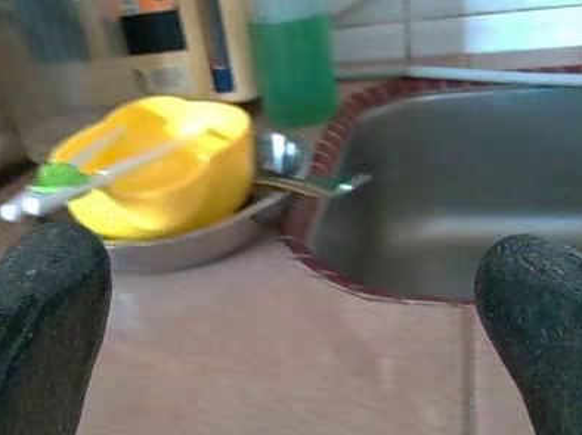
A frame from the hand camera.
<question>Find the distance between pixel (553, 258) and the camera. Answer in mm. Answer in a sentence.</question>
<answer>It's about 89 mm away.</answer>
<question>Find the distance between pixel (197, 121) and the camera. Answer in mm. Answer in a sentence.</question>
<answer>It's about 351 mm away.</answer>
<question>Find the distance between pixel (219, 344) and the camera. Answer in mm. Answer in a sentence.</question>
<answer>It's about 247 mm away.</answer>
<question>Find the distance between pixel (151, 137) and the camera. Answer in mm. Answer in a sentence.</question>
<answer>It's about 360 mm away.</answer>
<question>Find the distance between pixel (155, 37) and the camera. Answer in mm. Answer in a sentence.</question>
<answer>It's about 466 mm away.</answer>
